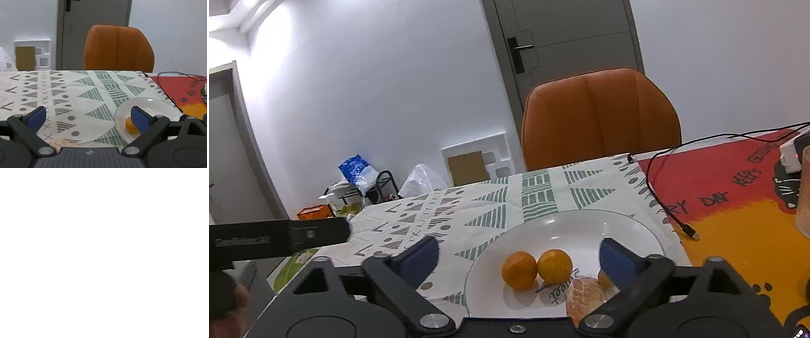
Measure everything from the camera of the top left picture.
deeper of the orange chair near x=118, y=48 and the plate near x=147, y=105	orange chair
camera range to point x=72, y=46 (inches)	67.5
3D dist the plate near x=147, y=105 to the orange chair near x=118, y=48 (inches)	22.0
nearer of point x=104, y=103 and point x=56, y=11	point x=104, y=103
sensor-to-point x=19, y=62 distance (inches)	60.6
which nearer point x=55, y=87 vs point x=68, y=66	point x=55, y=87
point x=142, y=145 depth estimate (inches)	2.6
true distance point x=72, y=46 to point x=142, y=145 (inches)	69.5
